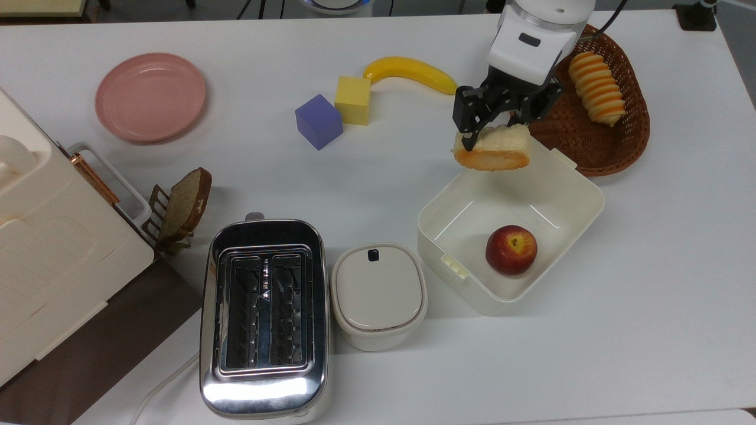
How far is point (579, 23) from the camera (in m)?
0.531
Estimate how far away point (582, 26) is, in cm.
53.9
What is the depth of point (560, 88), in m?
0.660
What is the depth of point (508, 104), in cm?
64.2
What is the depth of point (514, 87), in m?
0.604
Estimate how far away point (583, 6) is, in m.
0.516
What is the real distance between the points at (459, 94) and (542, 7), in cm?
15.0
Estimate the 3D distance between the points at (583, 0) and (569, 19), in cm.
2.2
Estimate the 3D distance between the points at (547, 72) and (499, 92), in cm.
11.6
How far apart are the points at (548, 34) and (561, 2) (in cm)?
3.2
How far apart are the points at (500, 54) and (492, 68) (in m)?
0.092
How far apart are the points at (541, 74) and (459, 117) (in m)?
0.165
